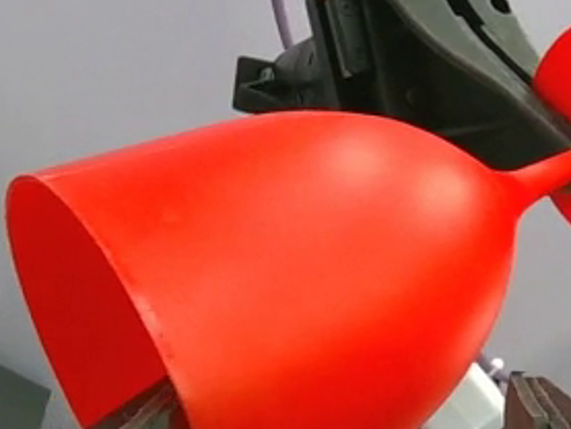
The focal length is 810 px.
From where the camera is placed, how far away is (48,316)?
19.6 centimetres

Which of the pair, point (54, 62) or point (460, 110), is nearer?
point (460, 110)

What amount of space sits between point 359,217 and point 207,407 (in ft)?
0.15

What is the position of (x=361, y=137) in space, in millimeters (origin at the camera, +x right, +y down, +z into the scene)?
(16, -15, 165)

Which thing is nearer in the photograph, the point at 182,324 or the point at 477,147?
the point at 182,324

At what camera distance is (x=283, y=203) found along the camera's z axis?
0.14m

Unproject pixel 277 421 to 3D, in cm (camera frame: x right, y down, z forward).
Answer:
(-0.1, 3.4, 13.1)

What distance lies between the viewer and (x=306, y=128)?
0.16 metres

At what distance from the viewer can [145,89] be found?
80.0 centimetres

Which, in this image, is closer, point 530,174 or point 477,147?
point 530,174

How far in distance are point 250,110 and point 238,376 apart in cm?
30.3

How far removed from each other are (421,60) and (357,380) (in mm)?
175

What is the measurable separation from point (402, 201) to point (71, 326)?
0.09 m

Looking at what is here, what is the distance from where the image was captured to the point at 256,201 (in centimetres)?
14.2

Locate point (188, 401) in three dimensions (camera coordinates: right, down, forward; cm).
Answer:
(-1.5, 2.9, 12.5)

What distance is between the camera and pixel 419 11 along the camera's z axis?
0.912 feet

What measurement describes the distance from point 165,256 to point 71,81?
0.71 m

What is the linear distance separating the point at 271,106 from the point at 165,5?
1.332ft

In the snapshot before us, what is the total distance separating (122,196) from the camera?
134 millimetres

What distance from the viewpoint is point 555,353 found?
89.6 centimetres

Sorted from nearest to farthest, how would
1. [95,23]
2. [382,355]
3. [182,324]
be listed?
[182,324]
[382,355]
[95,23]

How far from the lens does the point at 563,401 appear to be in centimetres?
12.0

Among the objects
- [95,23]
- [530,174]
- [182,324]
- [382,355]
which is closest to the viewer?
[182,324]
